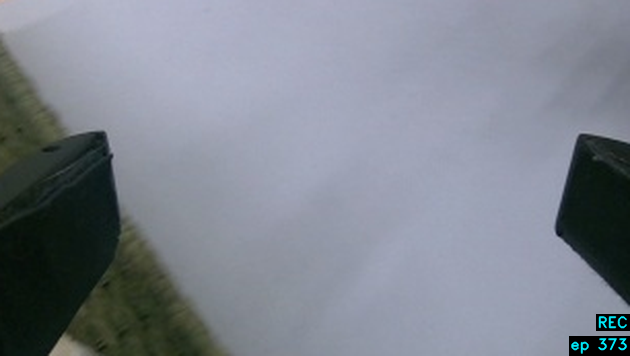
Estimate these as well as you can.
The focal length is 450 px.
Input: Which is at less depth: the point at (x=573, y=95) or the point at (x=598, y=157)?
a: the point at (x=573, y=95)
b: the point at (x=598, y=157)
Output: b
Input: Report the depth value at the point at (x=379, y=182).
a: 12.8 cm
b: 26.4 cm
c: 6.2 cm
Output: b
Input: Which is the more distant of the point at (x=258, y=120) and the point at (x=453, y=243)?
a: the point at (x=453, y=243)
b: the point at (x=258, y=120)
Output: b
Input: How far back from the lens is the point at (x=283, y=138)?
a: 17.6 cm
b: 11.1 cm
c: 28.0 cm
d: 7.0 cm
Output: c
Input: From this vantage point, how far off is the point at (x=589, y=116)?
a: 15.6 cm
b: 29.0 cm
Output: b
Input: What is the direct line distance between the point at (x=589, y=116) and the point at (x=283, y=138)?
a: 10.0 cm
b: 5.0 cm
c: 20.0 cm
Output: c
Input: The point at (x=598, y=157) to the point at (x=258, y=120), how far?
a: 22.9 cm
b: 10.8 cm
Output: a
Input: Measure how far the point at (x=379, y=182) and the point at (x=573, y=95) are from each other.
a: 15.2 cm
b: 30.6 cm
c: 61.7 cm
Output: a
